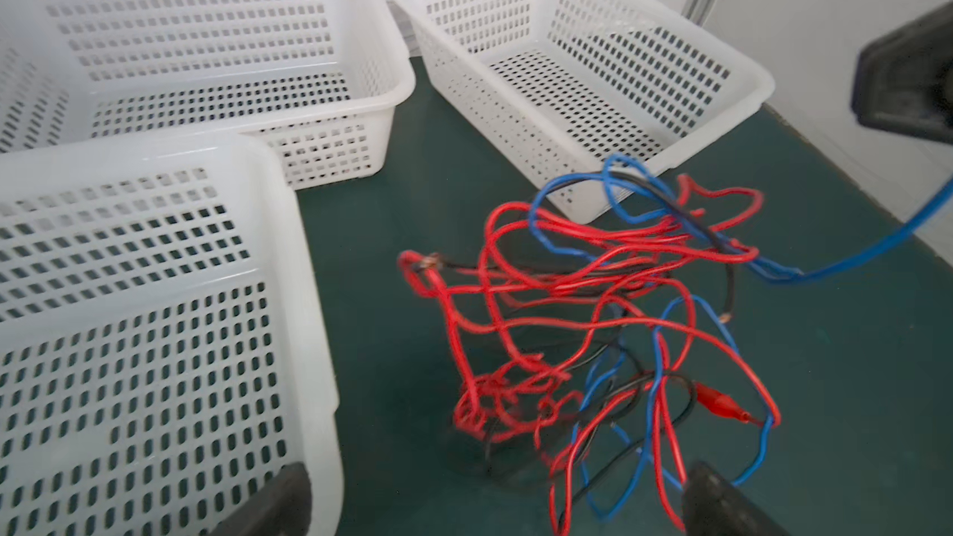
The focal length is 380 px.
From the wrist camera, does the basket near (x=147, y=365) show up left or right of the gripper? Pretty sure it's left.
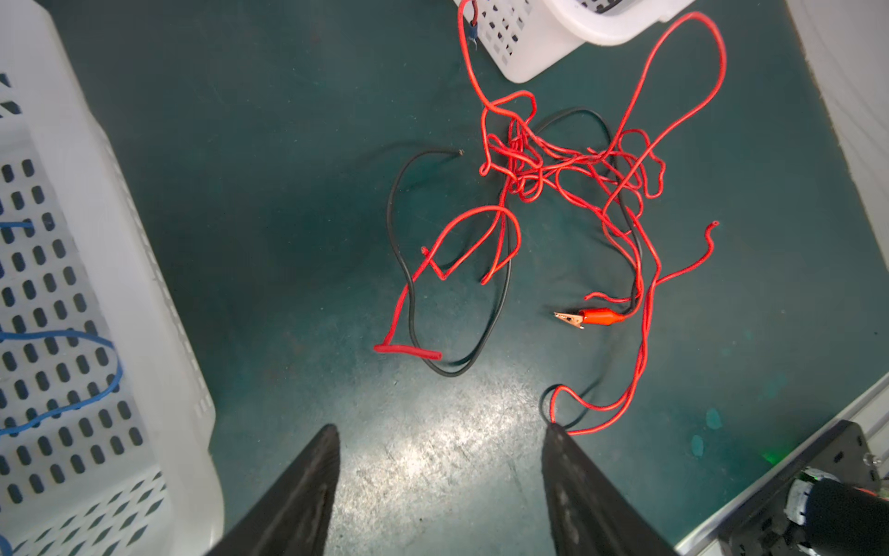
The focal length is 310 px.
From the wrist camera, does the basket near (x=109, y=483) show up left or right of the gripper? Pretty sure it's left.
